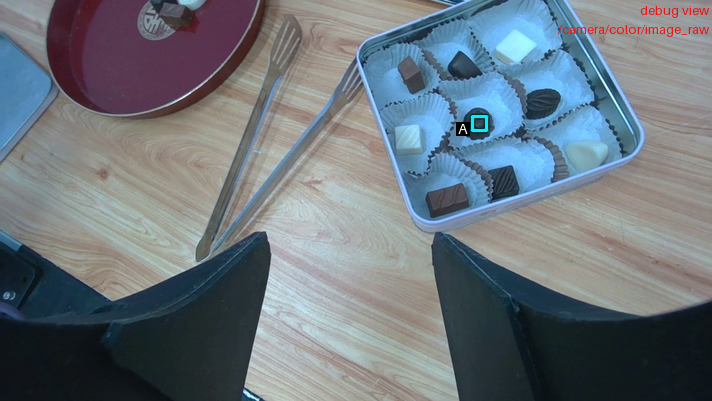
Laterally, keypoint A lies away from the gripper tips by 115 mm right.
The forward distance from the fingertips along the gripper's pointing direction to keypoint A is 175 mm.
